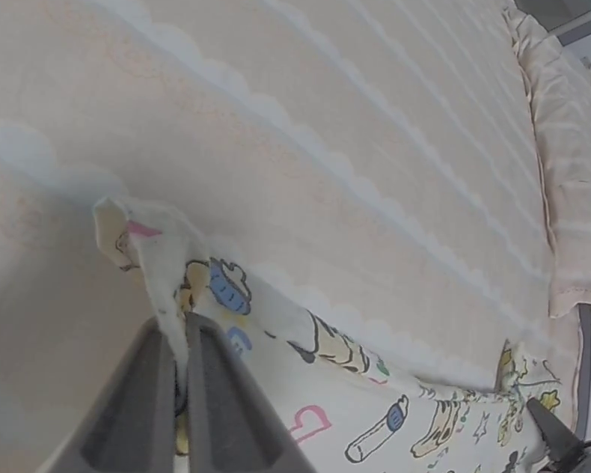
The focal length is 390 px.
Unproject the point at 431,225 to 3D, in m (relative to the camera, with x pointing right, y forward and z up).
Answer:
(0.101, 0.300, 0.005)

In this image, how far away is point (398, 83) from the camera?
30.2cm

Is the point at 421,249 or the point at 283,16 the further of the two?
the point at 421,249

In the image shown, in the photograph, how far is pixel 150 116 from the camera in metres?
0.137

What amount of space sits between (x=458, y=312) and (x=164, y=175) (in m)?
0.267

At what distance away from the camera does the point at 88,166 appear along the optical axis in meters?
0.118

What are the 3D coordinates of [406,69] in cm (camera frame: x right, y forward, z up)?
(10.2, 32.1, 13.6)

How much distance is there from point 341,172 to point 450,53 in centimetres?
31.7

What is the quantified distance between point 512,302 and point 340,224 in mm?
320

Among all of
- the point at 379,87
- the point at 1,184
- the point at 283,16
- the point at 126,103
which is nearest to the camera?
the point at 1,184

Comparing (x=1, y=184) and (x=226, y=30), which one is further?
(x=226, y=30)

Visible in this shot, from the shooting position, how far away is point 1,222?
9.6 centimetres

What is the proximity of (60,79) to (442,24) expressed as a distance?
48.1cm

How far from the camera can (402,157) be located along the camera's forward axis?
28.1 cm

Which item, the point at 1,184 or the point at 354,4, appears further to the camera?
the point at 354,4

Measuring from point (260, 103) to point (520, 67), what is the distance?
2.650ft

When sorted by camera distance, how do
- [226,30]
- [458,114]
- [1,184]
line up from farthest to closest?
[458,114]
[226,30]
[1,184]

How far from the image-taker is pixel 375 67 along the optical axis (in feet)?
0.919

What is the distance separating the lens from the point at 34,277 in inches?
4.01

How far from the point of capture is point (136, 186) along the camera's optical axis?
0.131 m

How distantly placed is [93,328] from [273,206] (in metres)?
0.096

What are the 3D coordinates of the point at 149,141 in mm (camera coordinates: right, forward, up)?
(-54, 136, 34)

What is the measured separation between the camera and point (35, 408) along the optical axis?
99 mm
